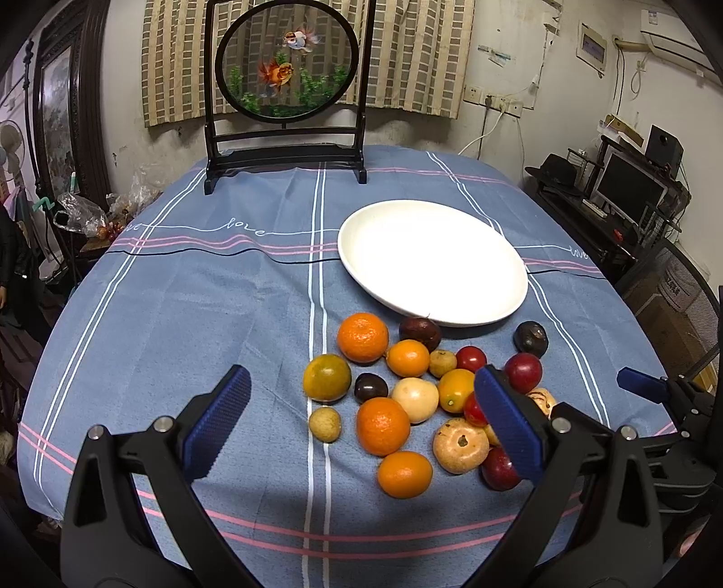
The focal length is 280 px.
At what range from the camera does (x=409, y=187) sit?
551 millimetres

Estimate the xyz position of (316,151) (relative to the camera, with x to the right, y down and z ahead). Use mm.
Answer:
(-101, -306, 570)

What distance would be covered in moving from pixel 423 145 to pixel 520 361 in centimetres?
121.6

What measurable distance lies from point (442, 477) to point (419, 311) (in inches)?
5.99

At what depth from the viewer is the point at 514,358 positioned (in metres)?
0.23

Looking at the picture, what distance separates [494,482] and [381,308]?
0.21 meters

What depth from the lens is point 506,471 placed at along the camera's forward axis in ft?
0.49

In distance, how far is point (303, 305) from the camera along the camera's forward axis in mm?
282

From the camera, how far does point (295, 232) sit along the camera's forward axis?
1.324 ft

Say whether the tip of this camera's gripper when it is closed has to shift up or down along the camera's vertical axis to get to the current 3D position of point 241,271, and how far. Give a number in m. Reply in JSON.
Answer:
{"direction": "up", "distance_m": 0.053}

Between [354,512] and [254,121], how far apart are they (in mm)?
1341

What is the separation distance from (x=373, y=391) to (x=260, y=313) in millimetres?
147

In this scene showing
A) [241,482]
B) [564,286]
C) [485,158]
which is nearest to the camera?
[241,482]

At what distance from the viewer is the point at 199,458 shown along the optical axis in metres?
0.06

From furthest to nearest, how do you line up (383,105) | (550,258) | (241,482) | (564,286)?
(383,105) → (550,258) → (564,286) → (241,482)

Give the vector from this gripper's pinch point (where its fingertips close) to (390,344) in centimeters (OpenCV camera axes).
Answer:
(2.9, 2.2, 13.9)

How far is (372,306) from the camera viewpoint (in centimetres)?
30.5

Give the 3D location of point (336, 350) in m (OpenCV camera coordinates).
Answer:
(-0.023, 0.059, 0.255)

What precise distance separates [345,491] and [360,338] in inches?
5.01

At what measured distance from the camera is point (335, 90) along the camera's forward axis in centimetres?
48.4

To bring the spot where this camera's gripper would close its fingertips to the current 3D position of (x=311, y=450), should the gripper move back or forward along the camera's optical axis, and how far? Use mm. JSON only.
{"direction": "forward", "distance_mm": 51}

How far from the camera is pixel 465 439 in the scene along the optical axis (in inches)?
6.95

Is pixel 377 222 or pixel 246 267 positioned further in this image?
pixel 377 222

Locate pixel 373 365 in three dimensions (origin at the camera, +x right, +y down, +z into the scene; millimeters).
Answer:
(11, 72, 250)

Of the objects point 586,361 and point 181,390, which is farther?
point 586,361

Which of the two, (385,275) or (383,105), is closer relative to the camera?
(385,275)

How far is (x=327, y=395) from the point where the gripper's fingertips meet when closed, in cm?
9.6
